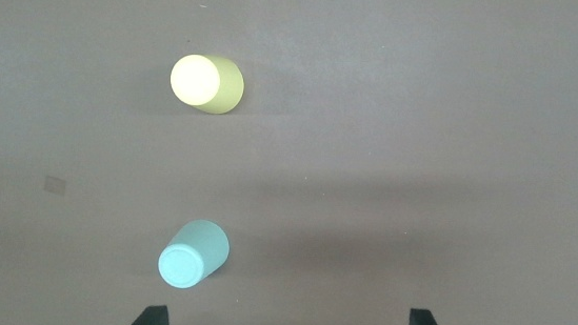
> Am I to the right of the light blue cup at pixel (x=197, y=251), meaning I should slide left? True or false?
true
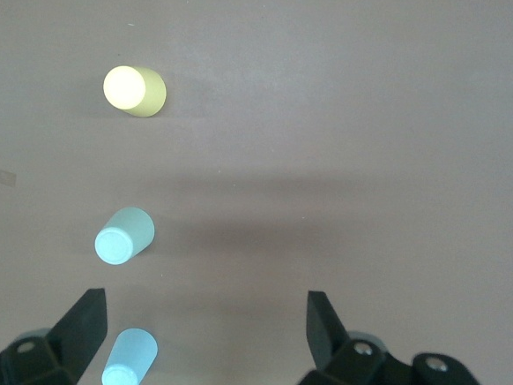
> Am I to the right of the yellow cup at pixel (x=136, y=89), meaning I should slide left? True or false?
true
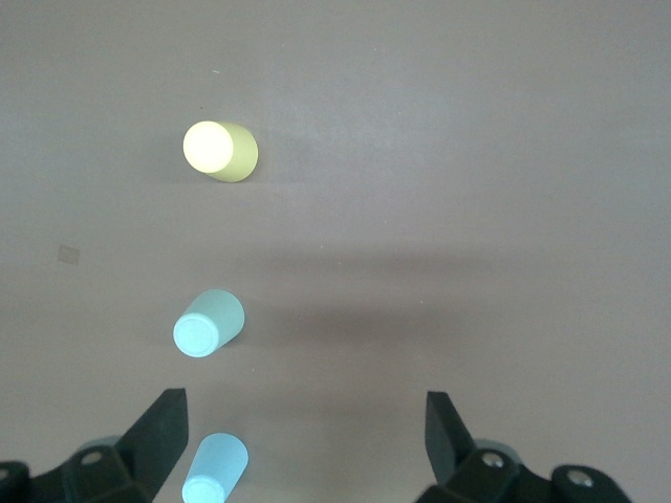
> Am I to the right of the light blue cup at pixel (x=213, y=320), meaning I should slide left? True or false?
true
